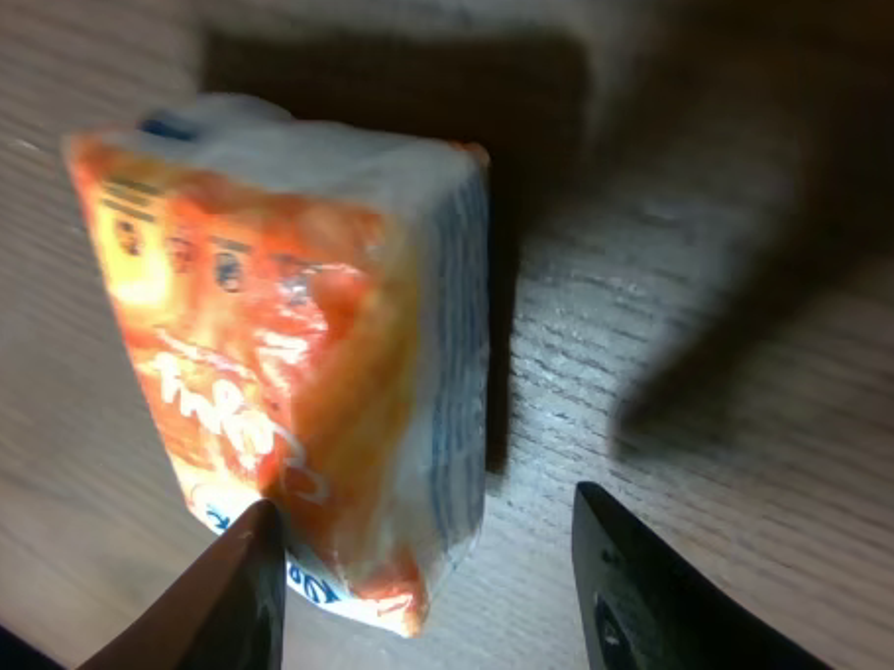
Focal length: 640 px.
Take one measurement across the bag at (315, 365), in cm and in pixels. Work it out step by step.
True span ≈ 4.9 cm
Opposite edges: (134, 365), (484, 365)
Apparent span = 484 − 134 = 350 px
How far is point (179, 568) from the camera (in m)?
0.198
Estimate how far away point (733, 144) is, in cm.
7.0
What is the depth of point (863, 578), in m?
0.092
